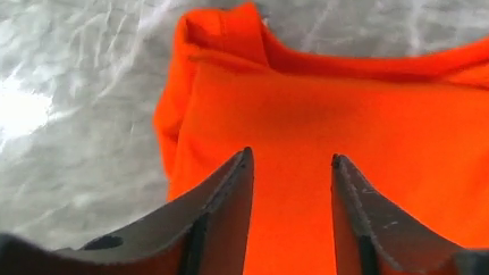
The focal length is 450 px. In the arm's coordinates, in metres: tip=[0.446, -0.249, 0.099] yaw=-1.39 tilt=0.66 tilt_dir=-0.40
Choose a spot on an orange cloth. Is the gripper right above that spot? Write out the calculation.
Orange cloth: at (430, 124)
Where the gripper would land: (240, 102)
Offset right in the image ≈ 0.106 m
Offset up in the image ≈ -0.025 m
Image right, in the arm's axes = (cos(yaw), sin(yaw)) = (cos(-1.39), sin(-1.39)) = (0.180, -0.984)
Image up, in the arm's axes = (-sin(yaw), cos(yaw)) = (0.984, 0.180)
Move = offset right × image right + offset up × image up = 0.106 × (0.180, -0.984) + (-0.025) × (0.984, 0.180) = (-0.006, -0.109) m
Goal = tip + move = (0.446, -0.249) + (-0.006, -0.109) = (0.440, -0.358) m
Length of the move = √((-0.006)² + (-0.109)²) = 0.109 m
Lined up (within 0.02 m)? 0.109 ≥ 0.02, so no
